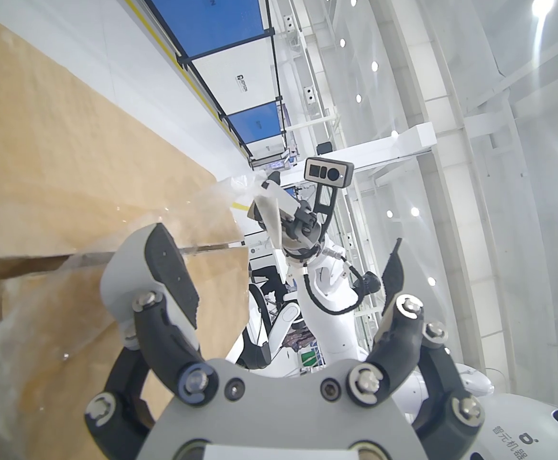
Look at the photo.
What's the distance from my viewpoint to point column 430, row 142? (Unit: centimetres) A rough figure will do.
About 425 centimetres from the camera.
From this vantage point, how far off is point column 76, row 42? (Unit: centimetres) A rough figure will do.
Close to 109 centimetres.
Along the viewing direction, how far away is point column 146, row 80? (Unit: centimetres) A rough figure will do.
171 centimetres.
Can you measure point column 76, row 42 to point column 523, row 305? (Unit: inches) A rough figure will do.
275 inches or so.
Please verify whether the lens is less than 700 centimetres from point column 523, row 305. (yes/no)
Yes.
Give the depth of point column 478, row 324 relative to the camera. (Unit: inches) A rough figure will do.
Depth: 177 inches.
